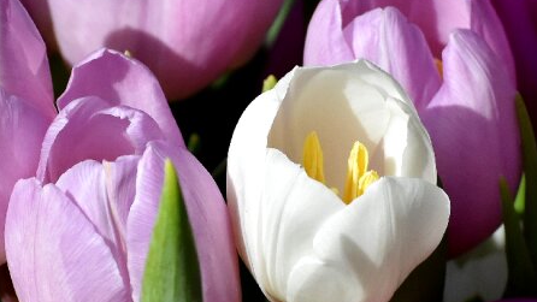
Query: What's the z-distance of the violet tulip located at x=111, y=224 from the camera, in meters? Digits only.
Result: 0.402
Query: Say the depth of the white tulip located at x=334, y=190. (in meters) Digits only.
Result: 0.418
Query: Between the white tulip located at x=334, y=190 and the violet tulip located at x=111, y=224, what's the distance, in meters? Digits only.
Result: 0.041
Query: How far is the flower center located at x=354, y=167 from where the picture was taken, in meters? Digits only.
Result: 0.433
